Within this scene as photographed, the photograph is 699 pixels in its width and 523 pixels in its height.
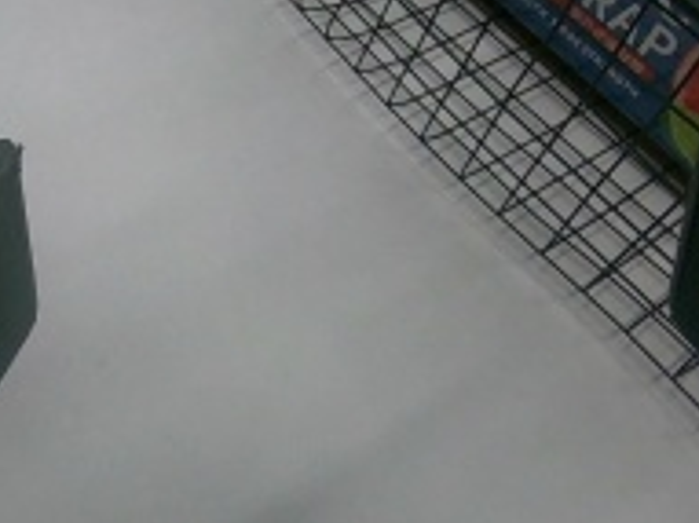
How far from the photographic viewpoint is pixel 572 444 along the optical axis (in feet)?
0.551

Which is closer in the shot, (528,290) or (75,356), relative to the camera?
(75,356)

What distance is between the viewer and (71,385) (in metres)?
0.151

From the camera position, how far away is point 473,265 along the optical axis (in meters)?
0.187

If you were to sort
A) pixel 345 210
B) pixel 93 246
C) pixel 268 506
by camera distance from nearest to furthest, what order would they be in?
pixel 268 506 < pixel 93 246 < pixel 345 210

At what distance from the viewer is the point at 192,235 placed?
0.175 m

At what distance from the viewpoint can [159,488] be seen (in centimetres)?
14.5

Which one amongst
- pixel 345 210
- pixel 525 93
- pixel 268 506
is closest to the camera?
pixel 268 506

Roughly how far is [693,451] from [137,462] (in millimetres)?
114

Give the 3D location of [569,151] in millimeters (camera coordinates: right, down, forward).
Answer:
(58, -30, 214)

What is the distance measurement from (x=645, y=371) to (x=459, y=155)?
0.223ft

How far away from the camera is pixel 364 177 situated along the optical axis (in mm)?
195

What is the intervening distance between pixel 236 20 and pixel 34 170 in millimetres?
73

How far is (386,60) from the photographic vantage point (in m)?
0.219

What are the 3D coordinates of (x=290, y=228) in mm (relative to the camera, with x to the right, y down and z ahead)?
(-14, -8, 182)

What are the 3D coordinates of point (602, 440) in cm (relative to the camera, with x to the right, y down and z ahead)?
(5.2, 3.7, 17.0)

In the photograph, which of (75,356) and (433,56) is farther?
(433,56)

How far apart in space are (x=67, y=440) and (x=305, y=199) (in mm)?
75

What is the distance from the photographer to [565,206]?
0.203 metres

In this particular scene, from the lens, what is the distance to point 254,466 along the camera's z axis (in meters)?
0.151

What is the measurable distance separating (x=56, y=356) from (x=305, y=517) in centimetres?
5.7

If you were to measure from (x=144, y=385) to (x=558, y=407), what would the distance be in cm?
8.5

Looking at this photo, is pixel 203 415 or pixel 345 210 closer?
pixel 203 415
